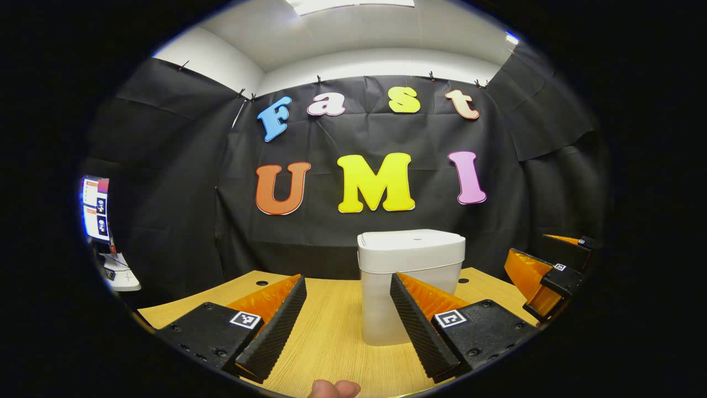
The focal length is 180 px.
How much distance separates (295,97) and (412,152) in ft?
2.796

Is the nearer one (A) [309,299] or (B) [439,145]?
(A) [309,299]

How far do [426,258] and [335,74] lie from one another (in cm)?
138.9

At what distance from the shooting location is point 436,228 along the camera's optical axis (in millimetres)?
719

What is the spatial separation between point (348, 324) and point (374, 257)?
0.305m

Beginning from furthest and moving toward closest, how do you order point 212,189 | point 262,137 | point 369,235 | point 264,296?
point 262,137
point 212,189
point 369,235
point 264,296

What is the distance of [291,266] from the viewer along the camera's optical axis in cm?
72.7

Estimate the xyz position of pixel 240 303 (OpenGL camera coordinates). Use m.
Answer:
(-0.071, -0.074, -0.079)

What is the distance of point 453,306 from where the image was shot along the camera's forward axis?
0.253ft

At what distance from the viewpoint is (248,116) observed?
0.912m

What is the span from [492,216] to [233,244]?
1.319 meters

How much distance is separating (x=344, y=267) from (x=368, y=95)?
3.435 ft

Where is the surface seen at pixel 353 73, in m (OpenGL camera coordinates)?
(0.018, 1.049, -0.935)

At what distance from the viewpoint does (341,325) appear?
14.11 inches

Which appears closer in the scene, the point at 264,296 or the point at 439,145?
the point at 264,296

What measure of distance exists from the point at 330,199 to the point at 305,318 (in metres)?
0.562

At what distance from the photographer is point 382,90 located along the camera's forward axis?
2.788 feet

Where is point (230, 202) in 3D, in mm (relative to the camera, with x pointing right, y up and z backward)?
(-629, 5, -767)

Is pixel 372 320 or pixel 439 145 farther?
pixel 439 145

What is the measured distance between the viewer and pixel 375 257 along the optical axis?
241mm

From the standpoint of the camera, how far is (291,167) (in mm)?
841

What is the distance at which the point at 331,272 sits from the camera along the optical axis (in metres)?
0.701

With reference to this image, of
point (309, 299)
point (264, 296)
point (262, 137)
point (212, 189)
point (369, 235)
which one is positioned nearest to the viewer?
point (264, 296)
